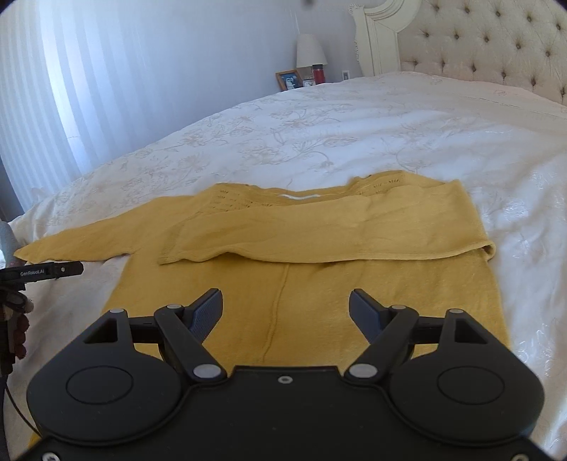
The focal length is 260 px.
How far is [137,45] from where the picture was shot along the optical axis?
937 mm

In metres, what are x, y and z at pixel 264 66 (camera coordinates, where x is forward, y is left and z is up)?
(1.437, 0.141, 1.059)

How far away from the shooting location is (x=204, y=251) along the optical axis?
0.895 ft

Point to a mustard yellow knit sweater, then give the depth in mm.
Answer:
[305,284], 217 mm

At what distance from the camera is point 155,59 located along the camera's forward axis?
3.405 ft

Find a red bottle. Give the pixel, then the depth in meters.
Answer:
(319,73), 1.227 meters

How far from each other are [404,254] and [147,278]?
0.845 ft

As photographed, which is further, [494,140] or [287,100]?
[287,100]

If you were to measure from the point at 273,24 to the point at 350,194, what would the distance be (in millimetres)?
1664

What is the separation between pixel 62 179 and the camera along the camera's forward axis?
1.044 meters

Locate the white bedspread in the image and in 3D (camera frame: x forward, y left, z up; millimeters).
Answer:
(354, 124), at (502, -140, 224)

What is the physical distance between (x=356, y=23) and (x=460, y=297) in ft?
4.989

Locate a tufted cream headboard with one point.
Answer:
(496, 43)

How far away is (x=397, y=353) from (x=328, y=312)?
12.7 centimetres

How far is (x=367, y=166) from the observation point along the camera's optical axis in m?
0.373

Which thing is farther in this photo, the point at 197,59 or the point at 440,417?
the point at 197,59

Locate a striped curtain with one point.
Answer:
(71, 89)

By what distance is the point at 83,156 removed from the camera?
39.87 inches

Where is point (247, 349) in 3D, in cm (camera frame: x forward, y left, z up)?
(17.4, 2.8, -8.2)

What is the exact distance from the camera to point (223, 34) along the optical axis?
1.189 m

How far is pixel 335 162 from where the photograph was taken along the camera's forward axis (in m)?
0.393

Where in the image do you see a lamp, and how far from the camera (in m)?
(311, 50), 1.331 m

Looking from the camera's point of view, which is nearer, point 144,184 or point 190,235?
point 190,235
